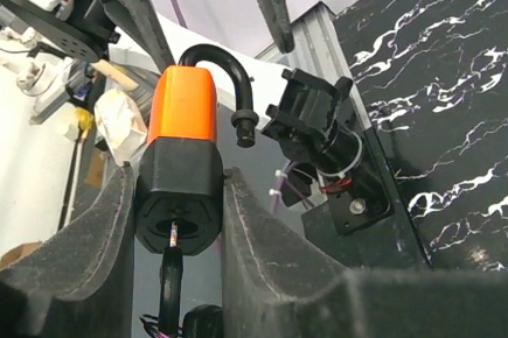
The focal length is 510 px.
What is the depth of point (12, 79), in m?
3.146
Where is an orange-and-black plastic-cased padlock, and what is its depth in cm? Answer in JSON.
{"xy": [179, 181], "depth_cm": 12.2}
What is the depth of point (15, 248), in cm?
250.1
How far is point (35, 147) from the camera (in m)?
2.995
